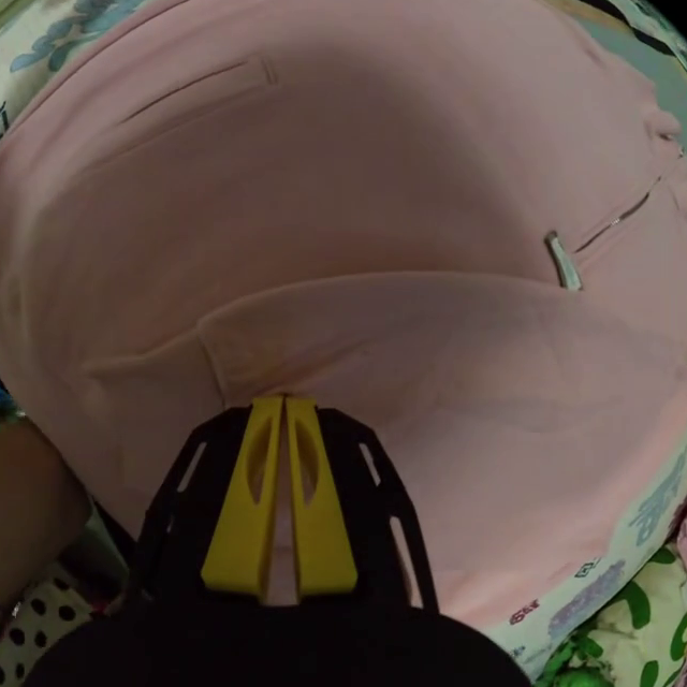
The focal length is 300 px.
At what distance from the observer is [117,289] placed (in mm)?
198

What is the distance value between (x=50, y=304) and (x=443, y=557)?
46.1 cm

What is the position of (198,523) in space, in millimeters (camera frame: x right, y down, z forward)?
(-34, 43, 58)

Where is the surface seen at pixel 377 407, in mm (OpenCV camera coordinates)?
(27, 49, 233)

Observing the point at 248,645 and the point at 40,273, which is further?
the point at 40,273

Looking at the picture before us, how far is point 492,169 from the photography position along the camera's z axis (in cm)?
23.1

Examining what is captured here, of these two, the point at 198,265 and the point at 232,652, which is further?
the point at 198,265

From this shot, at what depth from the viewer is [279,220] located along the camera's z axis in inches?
8.32

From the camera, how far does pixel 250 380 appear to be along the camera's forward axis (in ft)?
0.694

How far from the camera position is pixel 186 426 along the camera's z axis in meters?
0.212

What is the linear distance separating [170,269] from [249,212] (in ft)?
0.241

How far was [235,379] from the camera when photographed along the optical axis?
0.210 m

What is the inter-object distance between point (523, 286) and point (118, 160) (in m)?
0.352

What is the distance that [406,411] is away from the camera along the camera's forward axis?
0.782 feet

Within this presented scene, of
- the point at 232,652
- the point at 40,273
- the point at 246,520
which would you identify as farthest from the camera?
the point at 40,273

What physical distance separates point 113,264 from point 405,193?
23.4 cm

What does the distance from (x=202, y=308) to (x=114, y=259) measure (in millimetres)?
91

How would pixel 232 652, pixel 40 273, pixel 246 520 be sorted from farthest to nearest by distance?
pixel 40 273
pixel 246 520
pixel 232 652

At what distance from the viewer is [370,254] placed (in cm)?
22.2

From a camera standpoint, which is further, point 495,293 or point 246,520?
point 495,293

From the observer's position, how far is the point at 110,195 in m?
0.190

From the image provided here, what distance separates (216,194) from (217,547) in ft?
0.750

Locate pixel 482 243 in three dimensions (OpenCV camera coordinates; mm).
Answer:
(114, -84, 234)
